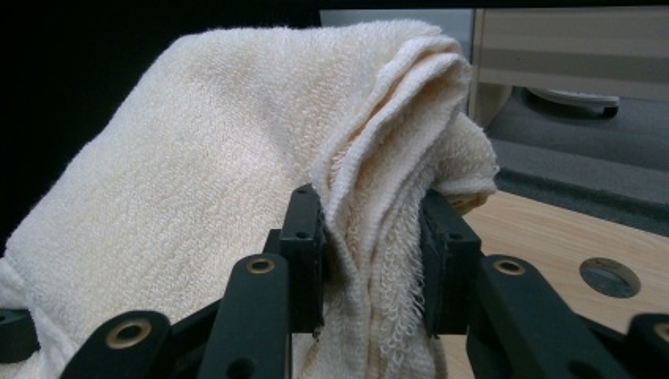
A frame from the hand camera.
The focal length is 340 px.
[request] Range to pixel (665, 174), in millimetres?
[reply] ~1195 millimetres
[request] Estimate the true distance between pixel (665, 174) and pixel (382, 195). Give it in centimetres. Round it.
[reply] ~160 centimetres
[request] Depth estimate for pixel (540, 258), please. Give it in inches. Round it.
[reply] ~15 inches
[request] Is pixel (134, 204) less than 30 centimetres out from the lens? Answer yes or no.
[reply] yes
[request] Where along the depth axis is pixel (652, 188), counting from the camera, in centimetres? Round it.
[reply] ~116 centimetres
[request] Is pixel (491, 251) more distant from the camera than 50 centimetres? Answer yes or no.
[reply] no
